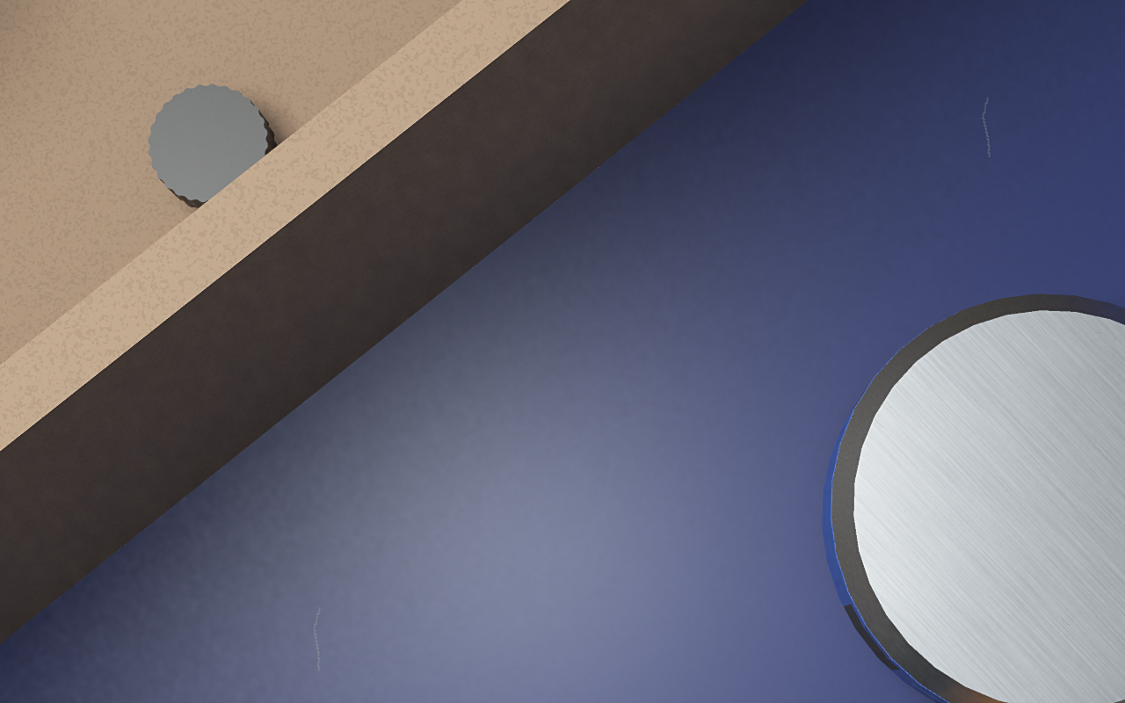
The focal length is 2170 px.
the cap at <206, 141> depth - 18.0 in
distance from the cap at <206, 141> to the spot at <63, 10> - 2.0 in
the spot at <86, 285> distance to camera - 18.4 in
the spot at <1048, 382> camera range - 16.6 in
